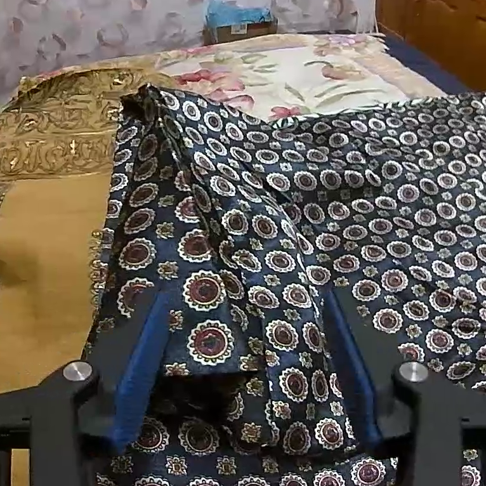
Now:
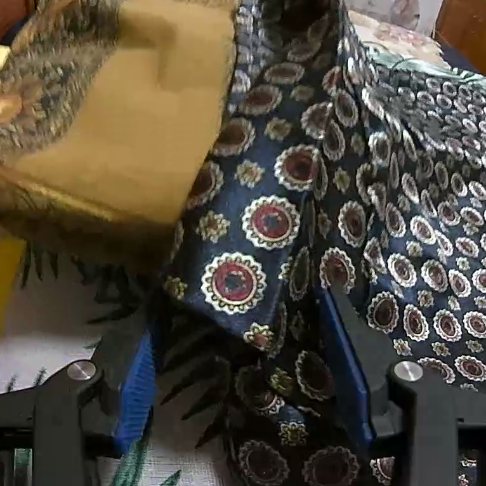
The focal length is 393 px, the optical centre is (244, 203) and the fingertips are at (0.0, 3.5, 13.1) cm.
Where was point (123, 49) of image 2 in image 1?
[3, 288]
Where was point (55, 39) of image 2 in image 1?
out of view
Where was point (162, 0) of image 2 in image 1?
[37, 187]
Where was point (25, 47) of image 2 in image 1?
out of view
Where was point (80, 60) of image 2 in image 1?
out of view
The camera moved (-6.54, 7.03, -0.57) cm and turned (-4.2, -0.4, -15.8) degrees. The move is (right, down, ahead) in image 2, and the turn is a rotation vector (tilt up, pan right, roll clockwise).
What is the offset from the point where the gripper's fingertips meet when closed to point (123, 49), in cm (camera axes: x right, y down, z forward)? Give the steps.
Match in image 1: (3, 288)
Lens distortion: too large to triangulate
Estimated depth ≈ 17.2 cm
Right of the camera ≈ -5.8 cm
Down from the camera ≈ -7.4 cm
From the fingertips = (right, down, depth) − fingertips = (-5.8, -7.4, 17.2) − (0.0, 3.5, 13.1) = (-5.8, -10.9, 4.1) cm
Between the fingers? no
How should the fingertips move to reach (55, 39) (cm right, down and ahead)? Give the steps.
Match in image 1: out of view, so can't triangulate
Estimated depth ≈ 18.0 cm
Right of the camera ≈ -10.1 cm
Down from the camera ≈ -8.8 cm
From the fingertips = (right, down, depth) − fingertips = (-10.1, -8.8, 18.0) − (0.0, 3.5, 13.1) = (-10.1, -12.3, 4.9) cm
Between the fingers? no
